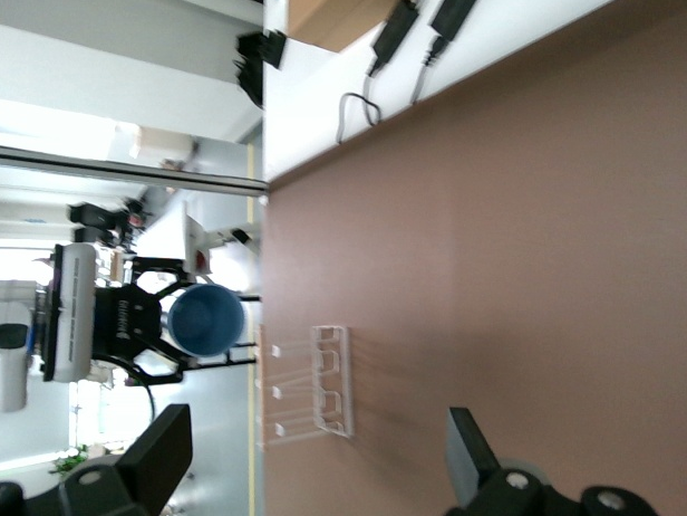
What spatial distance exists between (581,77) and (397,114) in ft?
1.162

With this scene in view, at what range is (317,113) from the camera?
1082 millimetres

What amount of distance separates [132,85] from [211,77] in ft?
1.656

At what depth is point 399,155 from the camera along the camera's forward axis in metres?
0.808

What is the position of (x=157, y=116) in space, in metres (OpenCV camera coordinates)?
(-1.309, -0.995, 3.047)

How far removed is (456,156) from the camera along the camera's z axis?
68.8 cm

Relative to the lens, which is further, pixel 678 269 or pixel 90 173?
pixel 90 173

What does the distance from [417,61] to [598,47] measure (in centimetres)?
33.7

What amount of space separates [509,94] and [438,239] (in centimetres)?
24.2

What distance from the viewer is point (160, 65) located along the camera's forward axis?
8.156 ft

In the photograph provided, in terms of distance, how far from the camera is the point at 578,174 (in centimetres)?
52.0

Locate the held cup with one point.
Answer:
(204, 319)

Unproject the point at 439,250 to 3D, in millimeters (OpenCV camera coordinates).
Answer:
(159, -12, 711)

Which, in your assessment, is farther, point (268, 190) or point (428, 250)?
point (268, 190)

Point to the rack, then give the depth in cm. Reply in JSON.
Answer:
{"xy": [326, 379], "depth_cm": 98.5}

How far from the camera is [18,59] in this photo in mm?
2389

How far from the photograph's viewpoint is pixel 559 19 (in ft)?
1.806

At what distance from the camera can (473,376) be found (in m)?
0.643

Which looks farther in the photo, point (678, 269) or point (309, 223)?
point (309, 223)
